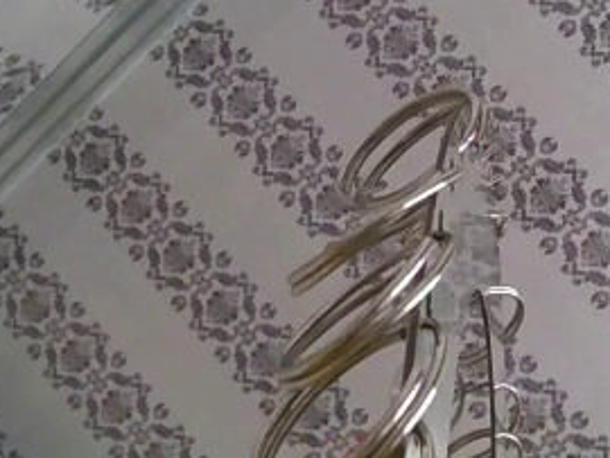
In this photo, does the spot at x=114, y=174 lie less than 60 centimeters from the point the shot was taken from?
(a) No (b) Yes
a
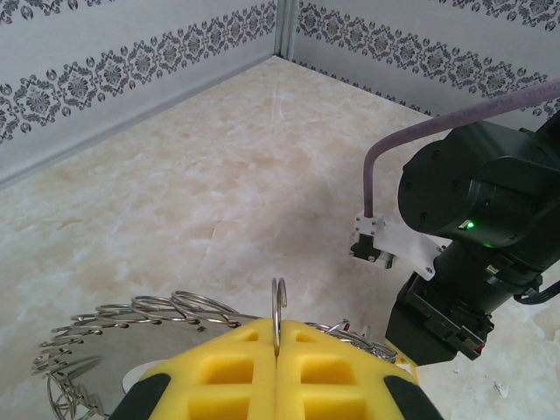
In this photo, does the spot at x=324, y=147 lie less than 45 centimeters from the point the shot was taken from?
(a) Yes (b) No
b
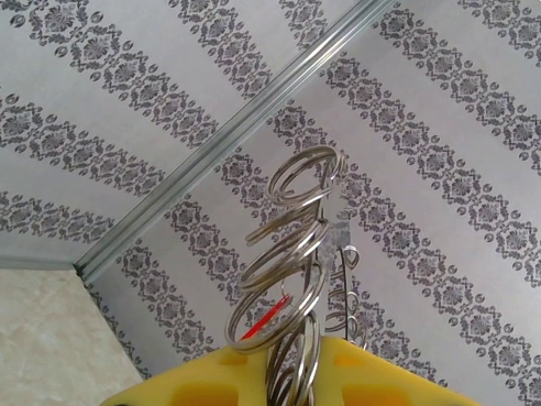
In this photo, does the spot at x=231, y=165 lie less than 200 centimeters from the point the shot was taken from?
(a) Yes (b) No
a
